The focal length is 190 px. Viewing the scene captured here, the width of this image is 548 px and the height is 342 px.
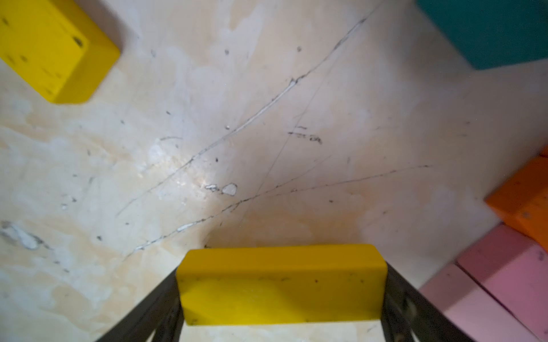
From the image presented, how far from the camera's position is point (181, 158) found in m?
0.09

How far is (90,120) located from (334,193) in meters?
0.12

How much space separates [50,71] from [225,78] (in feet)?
0.20

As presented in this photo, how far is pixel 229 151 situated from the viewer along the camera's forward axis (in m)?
0.09

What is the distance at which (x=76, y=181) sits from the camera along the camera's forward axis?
0.10 metres

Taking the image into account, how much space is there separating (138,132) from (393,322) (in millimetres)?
138

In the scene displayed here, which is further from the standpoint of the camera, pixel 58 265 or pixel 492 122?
pixel 58 265

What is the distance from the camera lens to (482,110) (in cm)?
8.5

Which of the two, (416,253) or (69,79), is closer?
(69,79)

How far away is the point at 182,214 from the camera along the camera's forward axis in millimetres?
101

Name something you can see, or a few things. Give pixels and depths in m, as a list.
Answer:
- flat yellow bar (281, 295): 0.083 m

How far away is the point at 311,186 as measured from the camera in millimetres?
96

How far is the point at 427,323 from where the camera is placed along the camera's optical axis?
0.06 metres

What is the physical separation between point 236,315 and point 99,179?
0.09 metres

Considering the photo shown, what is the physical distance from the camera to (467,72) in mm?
80

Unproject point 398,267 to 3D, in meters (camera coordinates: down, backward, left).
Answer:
(0.052, -0.108, -0.070)

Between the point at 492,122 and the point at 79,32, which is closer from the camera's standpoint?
the point at 79,32

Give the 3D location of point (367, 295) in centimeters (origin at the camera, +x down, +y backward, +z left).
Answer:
(5.2, -8.4, -4.0)
